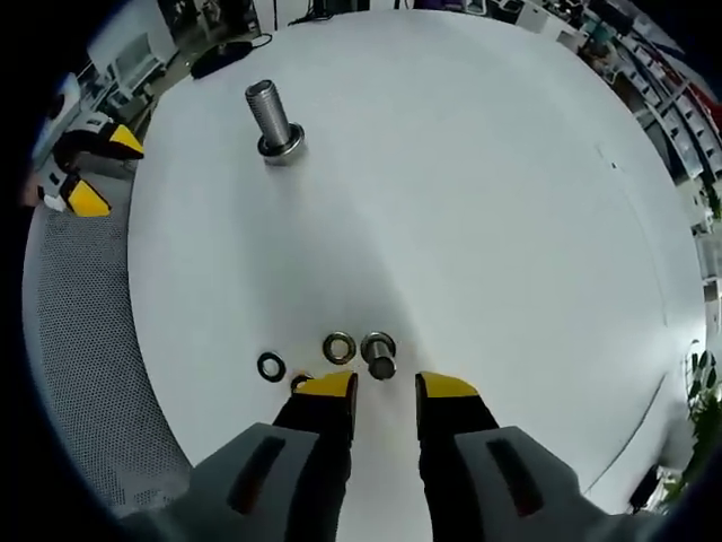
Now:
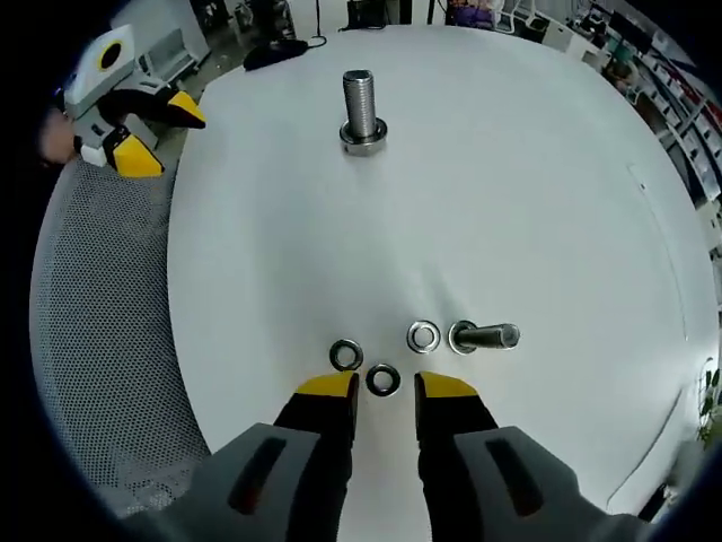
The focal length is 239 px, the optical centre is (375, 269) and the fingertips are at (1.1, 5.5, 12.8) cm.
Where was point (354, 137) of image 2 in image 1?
[272, 147]
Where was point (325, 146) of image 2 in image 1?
[249, 159]
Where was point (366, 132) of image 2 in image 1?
[282, 140]
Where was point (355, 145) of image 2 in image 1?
[273, 156]
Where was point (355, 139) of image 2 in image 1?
[273, 149]
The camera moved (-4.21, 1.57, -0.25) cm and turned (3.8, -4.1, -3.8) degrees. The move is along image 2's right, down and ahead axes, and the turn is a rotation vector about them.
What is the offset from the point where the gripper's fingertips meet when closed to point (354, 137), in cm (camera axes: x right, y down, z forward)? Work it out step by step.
Same point in image 1: (272, 147)
Lens distortion: too large to triangulate
Depth by eye ~ 15.6 cm
Right of the camera ~ -1.6 cm
Down from the camera ~ -9.8 cm
Offset = (right, down, depth) - fingertips = (-1.6, -9.8, 15.6) - (1.1, 5.5, 12.8) = (-2.7, -15.3, 2.8) cm
Between the fingers? no
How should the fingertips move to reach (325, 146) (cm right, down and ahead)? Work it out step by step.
Same point in image 1: (249, 159)
Lens distortion: too large to triangulate
Depth by eye ~ 17.6 cm
Right of the camera ~ -4.2 cm
Down from the camera ~ -10.2 cm
Offset = (right, down, depth) - fingertips = (-4.2, -10.2, 17.6) - (1.1, 5.5, 12.8) = (-5.3, -15.7, 4.8) cm
Between the fingers? no
